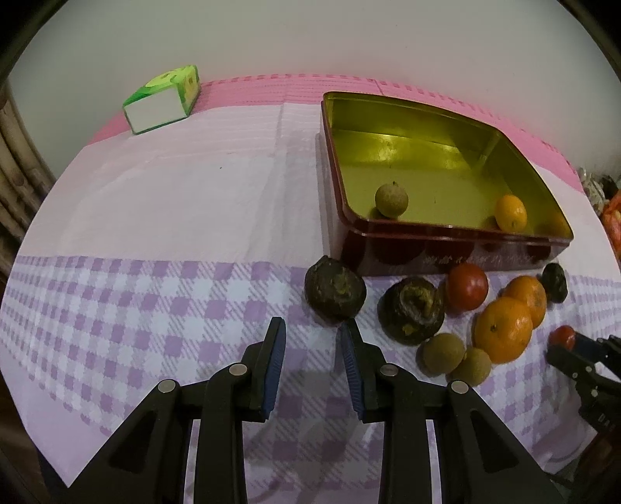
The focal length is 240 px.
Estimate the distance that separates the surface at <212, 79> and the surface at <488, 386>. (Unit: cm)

59.9 cm

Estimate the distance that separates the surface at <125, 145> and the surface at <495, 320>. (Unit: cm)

45.8 cm

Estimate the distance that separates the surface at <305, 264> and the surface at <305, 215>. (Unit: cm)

4.1 cm

